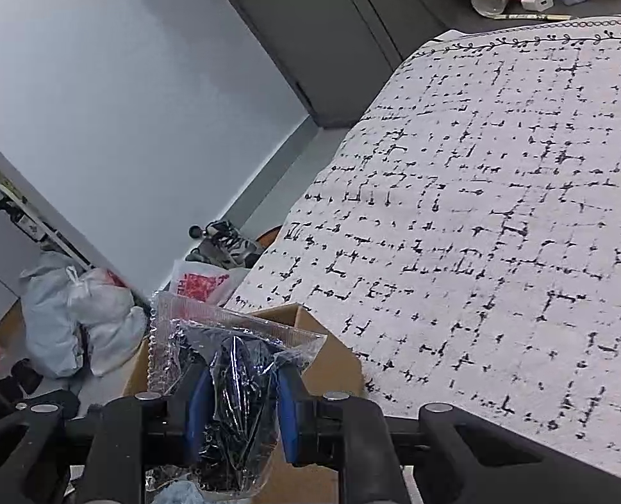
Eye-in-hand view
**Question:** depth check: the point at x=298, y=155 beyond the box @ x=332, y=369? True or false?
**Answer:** True

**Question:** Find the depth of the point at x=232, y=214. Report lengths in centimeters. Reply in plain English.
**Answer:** The point at x=232, y=214 is at a depth of 154.2 centimeters.

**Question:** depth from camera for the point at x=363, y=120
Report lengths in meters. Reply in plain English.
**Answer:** From the viewpoint of this photo, the point at x=363, y=120 is 0.606 meters away.

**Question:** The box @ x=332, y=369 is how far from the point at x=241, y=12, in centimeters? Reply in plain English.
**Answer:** The segment joining the point at x=241, y=12 and the box @ x=332, y=369 has a length of 151.5 centimeters.

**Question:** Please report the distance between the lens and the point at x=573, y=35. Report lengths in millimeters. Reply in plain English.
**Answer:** The point at x=573, y=35 appears at a camera distance of 467 millimeters.

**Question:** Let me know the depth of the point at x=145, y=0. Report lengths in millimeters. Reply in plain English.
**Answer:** The point at x=145, y=0 appears at a camera distance of 1254 millimeters.

